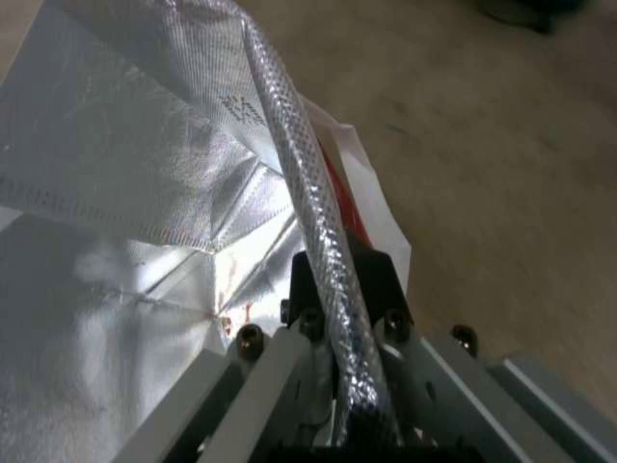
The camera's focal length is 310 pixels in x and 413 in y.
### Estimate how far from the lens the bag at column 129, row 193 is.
8.8 inches

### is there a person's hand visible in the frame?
No, no hand visible.

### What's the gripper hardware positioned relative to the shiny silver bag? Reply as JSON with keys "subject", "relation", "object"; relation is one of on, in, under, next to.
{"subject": "gripper", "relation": "next to", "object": "silver bag"}

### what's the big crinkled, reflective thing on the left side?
A foil-lined bag

